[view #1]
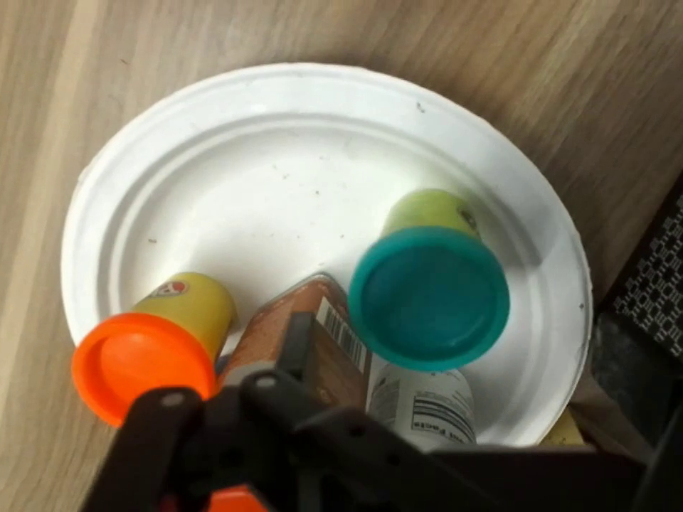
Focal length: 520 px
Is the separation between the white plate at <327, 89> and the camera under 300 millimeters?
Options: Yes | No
Yes
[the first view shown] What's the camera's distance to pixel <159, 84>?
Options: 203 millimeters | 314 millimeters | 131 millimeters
203 millimeters
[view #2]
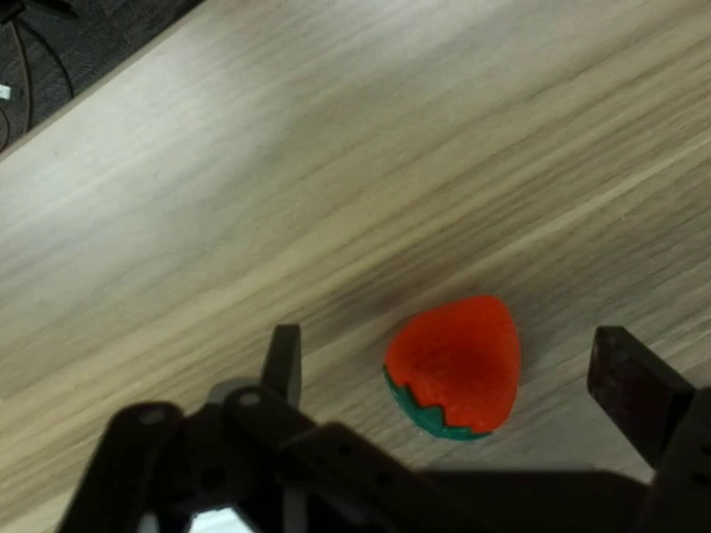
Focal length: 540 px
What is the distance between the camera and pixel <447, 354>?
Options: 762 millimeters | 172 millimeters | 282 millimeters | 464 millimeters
172 millimeters
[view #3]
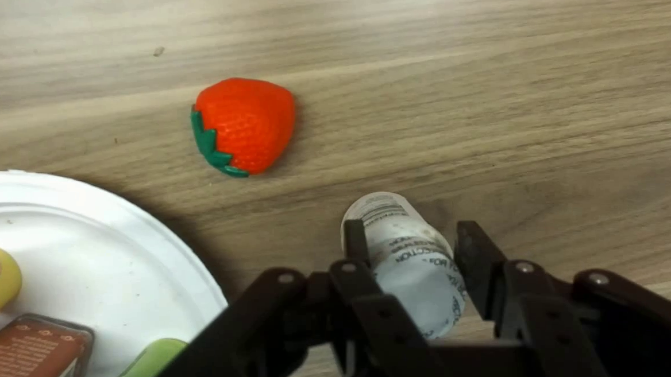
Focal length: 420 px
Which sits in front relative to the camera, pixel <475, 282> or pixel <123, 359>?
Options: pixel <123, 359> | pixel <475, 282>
pixel <475, 282>
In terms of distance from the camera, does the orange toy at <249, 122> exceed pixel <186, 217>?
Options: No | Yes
No
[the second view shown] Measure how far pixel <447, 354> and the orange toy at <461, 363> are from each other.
5 millimeters
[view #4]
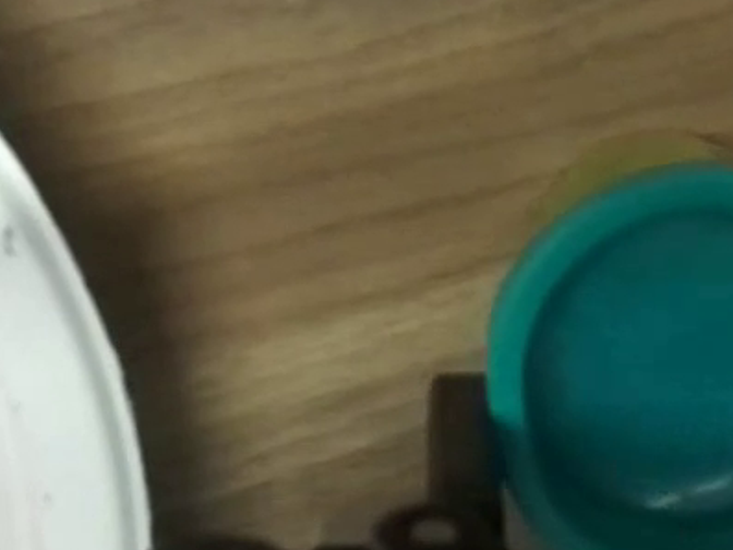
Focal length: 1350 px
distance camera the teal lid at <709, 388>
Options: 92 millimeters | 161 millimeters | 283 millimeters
161 millimeters
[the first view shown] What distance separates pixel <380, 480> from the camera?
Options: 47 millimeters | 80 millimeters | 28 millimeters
80 millimeters
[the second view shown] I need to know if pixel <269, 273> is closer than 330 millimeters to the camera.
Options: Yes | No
Yes
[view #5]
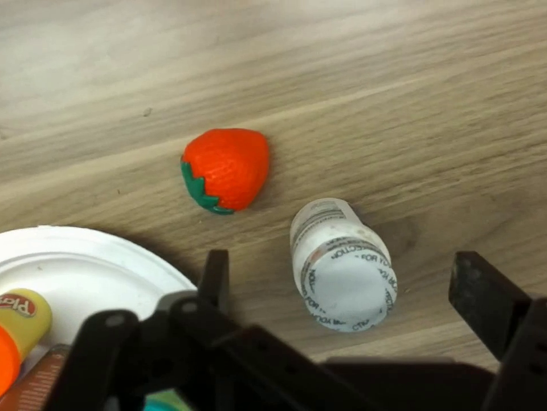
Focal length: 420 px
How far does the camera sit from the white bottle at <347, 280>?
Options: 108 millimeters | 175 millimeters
175 millimeters
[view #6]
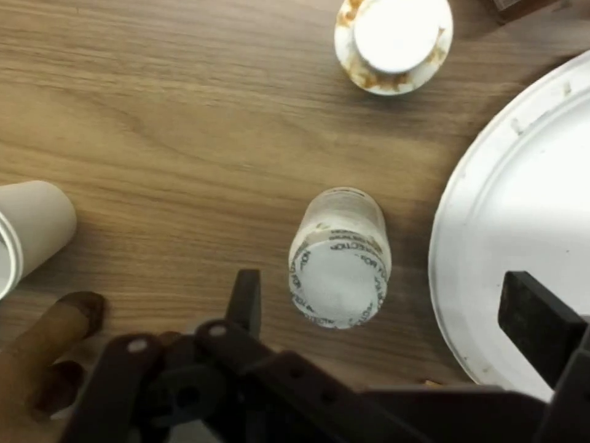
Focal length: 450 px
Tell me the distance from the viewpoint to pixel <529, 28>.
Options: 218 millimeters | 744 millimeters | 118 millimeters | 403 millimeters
218 millimeters
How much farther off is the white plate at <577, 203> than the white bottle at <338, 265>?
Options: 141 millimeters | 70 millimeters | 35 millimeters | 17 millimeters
70 millimeters
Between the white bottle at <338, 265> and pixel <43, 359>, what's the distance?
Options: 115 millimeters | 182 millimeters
182 millimeters
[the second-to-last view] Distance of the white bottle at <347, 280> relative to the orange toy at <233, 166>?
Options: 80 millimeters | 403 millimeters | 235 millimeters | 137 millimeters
80 millimeters
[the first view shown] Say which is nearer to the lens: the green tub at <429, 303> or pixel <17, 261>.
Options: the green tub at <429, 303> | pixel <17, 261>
the green tub at <429, 303>
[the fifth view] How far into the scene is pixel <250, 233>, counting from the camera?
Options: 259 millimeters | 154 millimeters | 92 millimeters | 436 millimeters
259 millimeters
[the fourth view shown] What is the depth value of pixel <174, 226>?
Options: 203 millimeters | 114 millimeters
203 millimeters
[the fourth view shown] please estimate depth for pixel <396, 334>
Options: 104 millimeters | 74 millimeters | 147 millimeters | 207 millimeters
207 millimeters
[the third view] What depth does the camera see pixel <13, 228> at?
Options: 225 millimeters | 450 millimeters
225 millimeters
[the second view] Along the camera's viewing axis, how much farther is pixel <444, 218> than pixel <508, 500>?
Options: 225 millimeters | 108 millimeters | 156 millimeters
108 millimeters
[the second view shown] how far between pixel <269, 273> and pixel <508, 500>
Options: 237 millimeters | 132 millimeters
132 millimeters
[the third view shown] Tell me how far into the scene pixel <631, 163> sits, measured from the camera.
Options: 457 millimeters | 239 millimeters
239 millimeters
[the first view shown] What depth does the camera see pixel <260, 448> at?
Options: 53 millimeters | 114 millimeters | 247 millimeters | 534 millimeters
114 millimeters
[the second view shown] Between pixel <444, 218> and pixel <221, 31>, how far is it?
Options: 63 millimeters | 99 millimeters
99 millimeters
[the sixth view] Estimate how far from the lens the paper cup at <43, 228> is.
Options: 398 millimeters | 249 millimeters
249 millimeters
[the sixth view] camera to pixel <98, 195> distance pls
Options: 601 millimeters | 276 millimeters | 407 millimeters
276 millimeters
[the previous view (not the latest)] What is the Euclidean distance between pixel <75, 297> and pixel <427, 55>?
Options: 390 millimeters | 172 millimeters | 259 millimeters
259 millimeters
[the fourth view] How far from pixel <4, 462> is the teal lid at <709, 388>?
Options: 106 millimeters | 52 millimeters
106 millimeters
